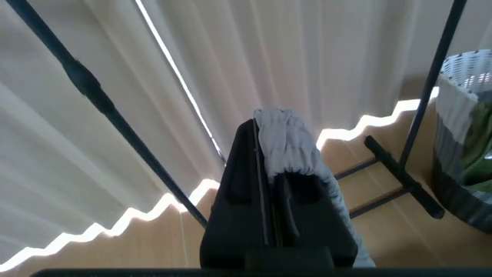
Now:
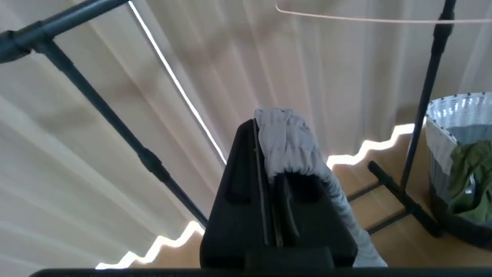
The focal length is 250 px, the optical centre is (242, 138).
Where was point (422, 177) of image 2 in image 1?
[424, 154]
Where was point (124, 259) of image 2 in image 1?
[88, 230]
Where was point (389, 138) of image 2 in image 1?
[390, 114]
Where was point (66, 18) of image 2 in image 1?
out of view
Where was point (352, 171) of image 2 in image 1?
[347, 147]
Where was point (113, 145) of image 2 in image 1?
[62, 83]
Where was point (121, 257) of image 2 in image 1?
[85, 228]
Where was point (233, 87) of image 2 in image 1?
[212, 20]
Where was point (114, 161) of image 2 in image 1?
[65, 106]
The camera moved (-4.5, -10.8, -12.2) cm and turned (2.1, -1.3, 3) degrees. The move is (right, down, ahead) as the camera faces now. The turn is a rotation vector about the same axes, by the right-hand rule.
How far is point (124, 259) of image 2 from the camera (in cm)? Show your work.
In image 1: (88, 230)
Lens distortion: small
Corrected for the turn = (88, 230) rotated by (-2.1, 1.3, -3) degrees = (99, 247)
Shift in x = 99 − 124 = -25 px
Pixels from centre = 99 − 242 = -143 px
Depth = (focal length × move right − pixels from centre × move ahead) ÷ shift = (250 × (-4.5) − (-143) × (-12.2)) ÷ (-25) = (-1125 − 1744.6) ÷ (-25) = -2869.6 ÷ (-25) = 114.8 cm
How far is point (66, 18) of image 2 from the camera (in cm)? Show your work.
In image 1: out of view, so can't triangulate
Depth by eye ≈ 31.0 cm
